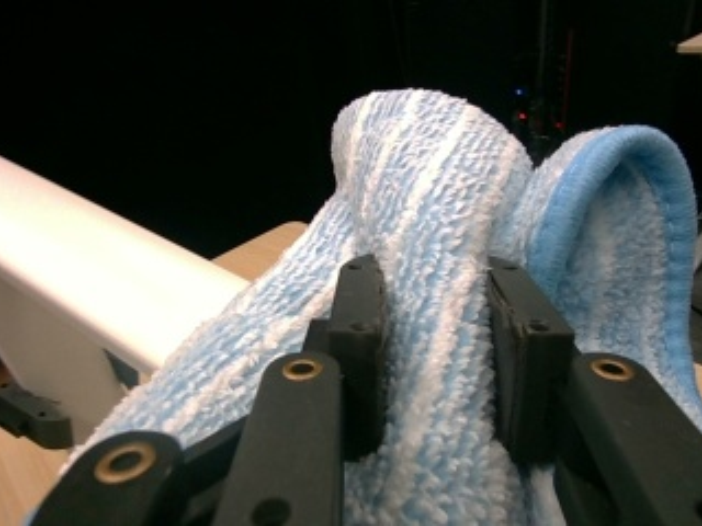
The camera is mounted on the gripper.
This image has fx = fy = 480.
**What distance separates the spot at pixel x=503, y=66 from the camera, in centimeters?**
162.8cm from the camera.

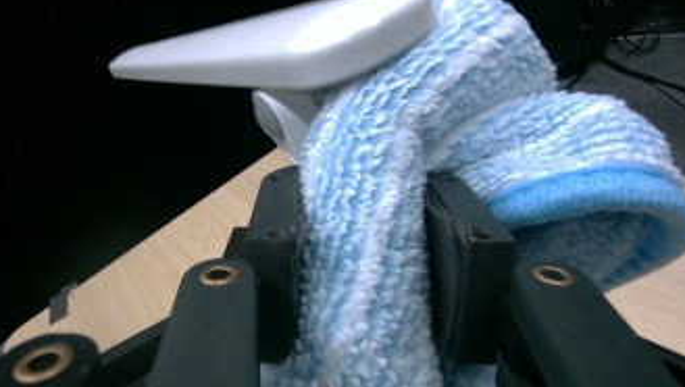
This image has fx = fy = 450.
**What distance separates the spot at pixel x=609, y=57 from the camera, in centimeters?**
179.2cm from the camera.

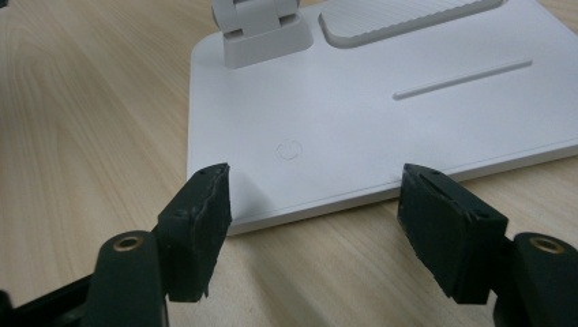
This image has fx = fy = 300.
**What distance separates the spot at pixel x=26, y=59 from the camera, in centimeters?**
24.4cm from the camera.

